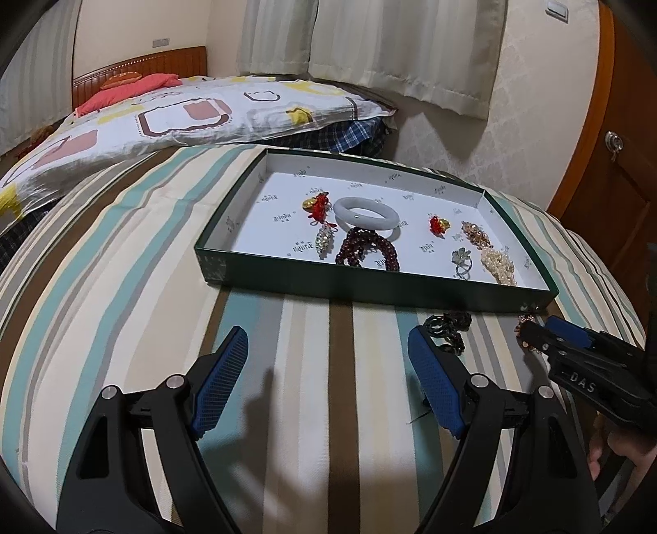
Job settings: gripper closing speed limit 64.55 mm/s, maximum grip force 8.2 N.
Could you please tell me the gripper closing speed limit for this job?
64.55 mm/s
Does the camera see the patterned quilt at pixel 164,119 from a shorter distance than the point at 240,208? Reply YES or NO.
NO
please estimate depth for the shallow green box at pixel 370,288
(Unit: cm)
17.3 cm
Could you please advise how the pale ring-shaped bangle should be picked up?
Grip it gently by its rim and lift it slowly, as it may be brittle and could knock the nearby jewellery.
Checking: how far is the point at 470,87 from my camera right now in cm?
57.6 cm
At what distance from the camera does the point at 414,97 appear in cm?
78.5 cm
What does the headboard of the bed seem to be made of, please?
It seems to be made of reddish-brown wood.
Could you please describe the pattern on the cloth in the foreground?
It has stripes in brown, blue-green, grey, beige and white.
